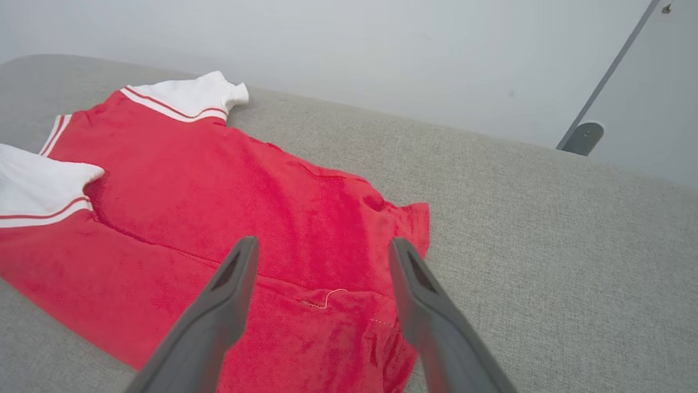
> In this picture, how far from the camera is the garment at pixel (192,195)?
29.4 centimeters
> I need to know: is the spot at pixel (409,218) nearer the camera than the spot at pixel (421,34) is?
yes
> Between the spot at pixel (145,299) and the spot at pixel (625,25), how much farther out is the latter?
17.3 centimeters
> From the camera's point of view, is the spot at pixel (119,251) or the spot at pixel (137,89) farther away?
the spot at pixel (137,89)
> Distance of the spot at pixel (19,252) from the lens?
24.3 centimeters
